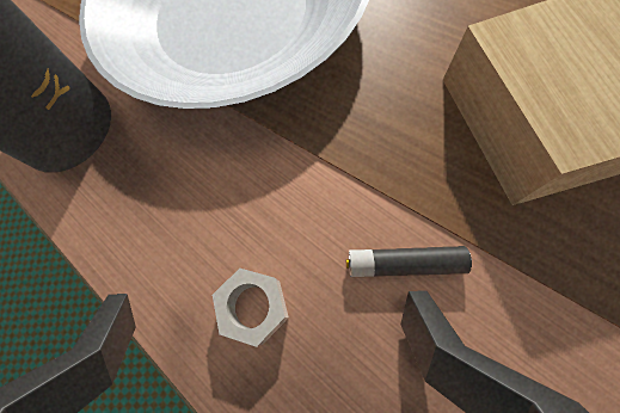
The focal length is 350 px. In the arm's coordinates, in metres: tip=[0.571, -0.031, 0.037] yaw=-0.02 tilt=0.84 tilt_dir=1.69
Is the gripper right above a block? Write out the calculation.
Block: pixel (558, 91)
Going straight down, the gripper lands at: (269, 310)
Gap right in the picture ≈ 0.105 m
Gap up in the picture ≈ 0.070 m
Picture right, in the arm's axes = (cos(yaw), sin(yaw)) = (cos(-0.02), sin(-0.02)) = (1.000, -0.020)
Picture up, in the arm's axes = (-sin(yaw), cos(yaw)) = (0.020, 1.000)
Move = gap right × picture right + gap up × picture up = 0.105 × (1.000, -0.020) + 0.070 × (0.020, 1.000) = (0.106, 0.068) m
New position = tip + move = (0.571, -0.031) + (0.106, 0.068) = (0.677, 0.037) m
Length of the move = √(0.106² + 0.068²) = 0.126 m
Lined up (within 0.02 m)? 0.126 ≥ 0.02, so no
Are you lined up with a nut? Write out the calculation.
Nut: pixel (229, 301)
Going straight down, the gripper lands at: (269, 310)
Gap right in the picture ≈ -0.017 m
Gap up in the picture ≈ 0.005 m
Picture right, in the arm's axes = (cos(yaw), sin(yaw)) = (cos(-0.02), sin(-0.02)) = (1.000, -0.020)
Picture up, in the arm's axes = (-sin(yaw), cos(yaw)) = (0.020, 1.000)
Move = gap right × picture right + gap up × picture up = -0.017 × (1.000, -0.020) + 0.005 × (0.020, 1.000) = (-0.017, 0.005) m
New position = tip + move = (0.571, -0.031) + (-0.017, 0.005) = (0.554, -0.026) m
Length of the move = √((-0.017)² + 0.005²) = 0.018 m
Lined up (within 0.02 m)? 0.018 < 0.02, so yes
